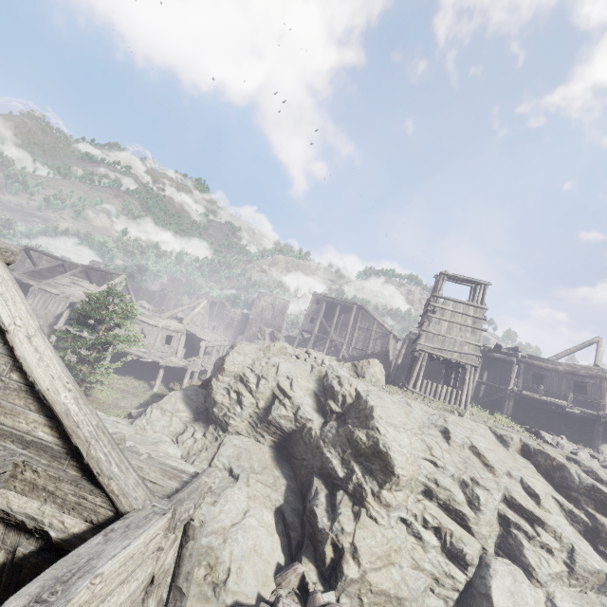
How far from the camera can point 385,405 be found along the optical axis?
11961 millimetres

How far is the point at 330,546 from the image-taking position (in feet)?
29.6

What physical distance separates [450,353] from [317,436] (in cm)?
1145

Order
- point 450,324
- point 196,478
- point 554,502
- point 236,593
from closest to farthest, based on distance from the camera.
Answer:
point 196,478, point 236,593, point 554,502, point 450,324

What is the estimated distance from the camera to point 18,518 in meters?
4.00

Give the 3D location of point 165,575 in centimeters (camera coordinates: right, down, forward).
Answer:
(-188, 371, 414)

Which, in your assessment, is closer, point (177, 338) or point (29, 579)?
point (29, 579)

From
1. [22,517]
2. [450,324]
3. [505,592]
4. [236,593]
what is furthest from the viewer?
[450,324]

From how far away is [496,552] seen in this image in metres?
10.1

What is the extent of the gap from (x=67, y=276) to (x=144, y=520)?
34881 millimetres

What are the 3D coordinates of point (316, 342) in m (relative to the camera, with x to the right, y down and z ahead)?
(1.83, 5.64, 43.47)

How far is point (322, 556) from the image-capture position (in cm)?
898

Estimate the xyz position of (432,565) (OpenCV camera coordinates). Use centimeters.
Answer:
(391, 797, 923)

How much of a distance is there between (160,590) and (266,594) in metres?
5.81

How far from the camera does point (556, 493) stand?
1164cm

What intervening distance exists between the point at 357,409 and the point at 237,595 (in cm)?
666

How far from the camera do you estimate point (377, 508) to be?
9.55 meters

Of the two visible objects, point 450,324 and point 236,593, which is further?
point 450,324

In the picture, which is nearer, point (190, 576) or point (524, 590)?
point (190, 576)

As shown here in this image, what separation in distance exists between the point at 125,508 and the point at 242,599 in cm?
645

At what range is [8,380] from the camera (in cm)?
456

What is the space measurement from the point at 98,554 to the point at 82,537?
4.45ft

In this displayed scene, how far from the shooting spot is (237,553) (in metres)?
8.63
